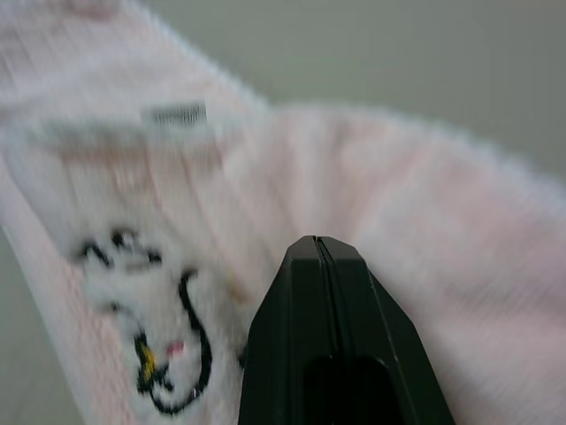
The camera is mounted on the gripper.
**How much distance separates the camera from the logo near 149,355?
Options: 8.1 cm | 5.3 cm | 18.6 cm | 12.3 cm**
8.1 cm

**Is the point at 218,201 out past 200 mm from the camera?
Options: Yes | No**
No

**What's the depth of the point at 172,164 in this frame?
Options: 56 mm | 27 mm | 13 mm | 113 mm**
113 mm

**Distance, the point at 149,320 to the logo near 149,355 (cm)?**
0.8 cm

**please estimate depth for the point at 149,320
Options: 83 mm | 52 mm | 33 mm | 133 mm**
83 mm

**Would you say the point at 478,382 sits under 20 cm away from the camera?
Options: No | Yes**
Yes

